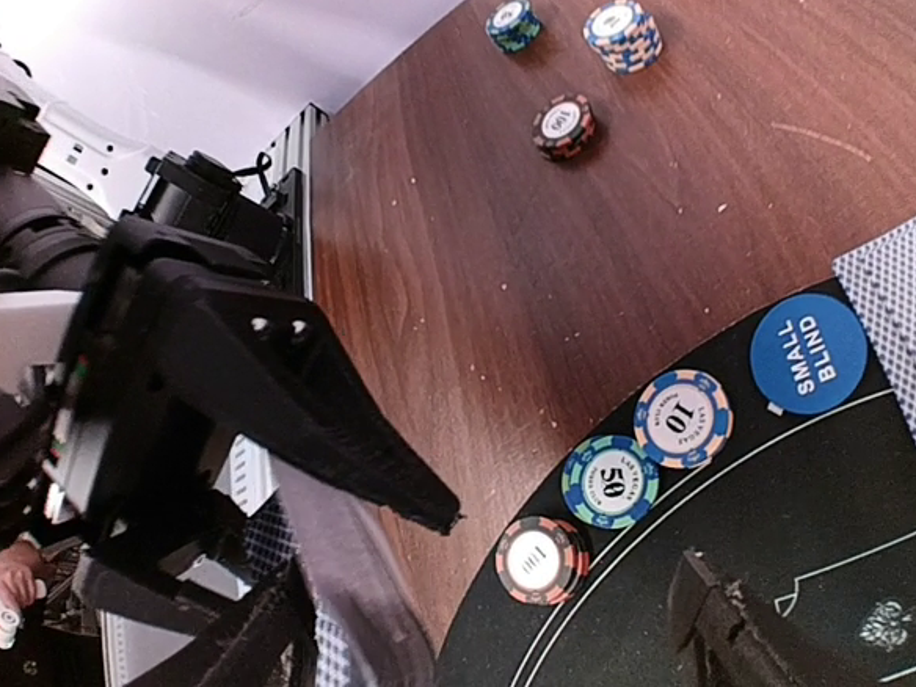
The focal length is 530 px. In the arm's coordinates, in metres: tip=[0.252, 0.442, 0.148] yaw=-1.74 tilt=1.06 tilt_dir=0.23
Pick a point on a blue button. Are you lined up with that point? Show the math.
Blue button: at (810, 342)
Where the gripper would land if it went straight down: (682, 573)
Offset right in the image ~ 0.068 m
Offset up in the image ~ 0.080 m
Image right, in the arm's axes = (cos(yaw), sin(yaw)) = (cos(-1.74), sin(-1.74)) = (-0.168, -0.986)
Image up, in the arm's axes = (-sin(yaw), cos(yaw)) = (0.986, -0.168)
Move = offset right * image right + offset up * image up = 0.068 * (-0.168, -0.986) + 0.080 * (0.986, -0.168) = (0.067, -0.080) m
New position = tip + move = (0.252, 0.442) + (0.067, -0.080) = (0.319, 0.362) m
Length of the move = sqrt(0.067**2 + (-0.080)**2) = 0.104 m
Lined up (within 0.02 m)? 0.104 >= 0.02, so no
